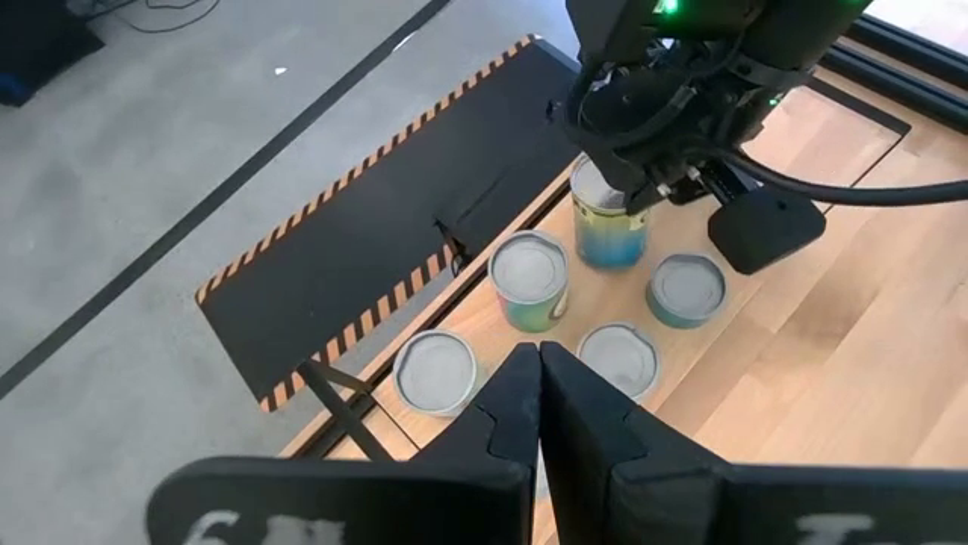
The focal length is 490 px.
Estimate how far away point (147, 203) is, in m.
1.774
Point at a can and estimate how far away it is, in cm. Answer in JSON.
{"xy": [530, 258], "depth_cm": 40.2}
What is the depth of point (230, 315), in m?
1.513
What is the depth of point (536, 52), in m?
1.749
